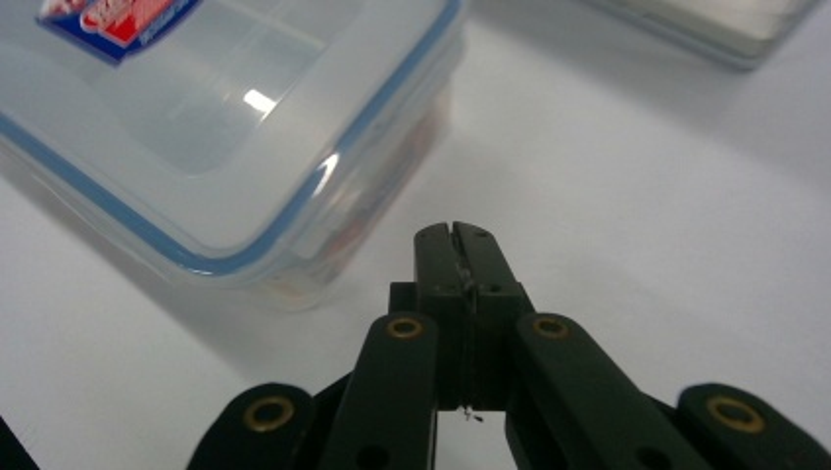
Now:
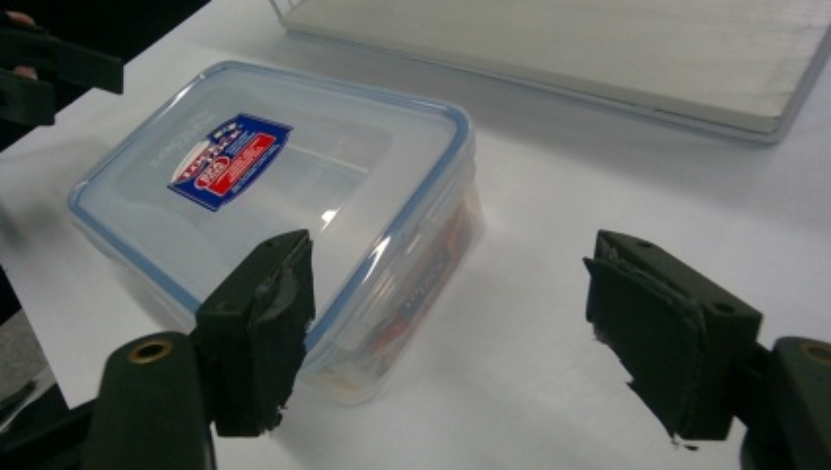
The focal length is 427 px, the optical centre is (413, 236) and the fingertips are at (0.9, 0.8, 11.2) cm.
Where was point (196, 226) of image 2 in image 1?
[89, 84]
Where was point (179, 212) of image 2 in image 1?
[59, 61]
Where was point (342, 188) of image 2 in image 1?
[289, 65]
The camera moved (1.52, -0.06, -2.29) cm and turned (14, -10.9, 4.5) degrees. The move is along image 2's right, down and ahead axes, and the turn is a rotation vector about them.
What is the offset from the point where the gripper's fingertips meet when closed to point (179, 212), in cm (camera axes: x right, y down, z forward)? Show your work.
Match in image 1: (59, 61)
Lens distortion: small
With the camera's turn undone = (59, 61) rotated by (-14, 10.9, -4.5) degrees = (186, 207)
Disparity in x = 186 - 179 = 7 px, too small to triangulate
Estimated depth: about 18.2 cm
Right of the camera = (x - centre x) * depth / focal length = (179 - 413) * 18.2 / 427 = -10.0 cm
Down from the camera = (y - centre y) * depth / focal length = (212 - 236) * 18.2 / 427 = -1.0 cm
From the fingertips = (right, down, depth) - fingertips = (-10.0, -1.0, 18.2) - (0.9, 0.8, 11.2) = (-10.9, -1.8, 7.0) cm
Would closing now pinch that exact spot? no
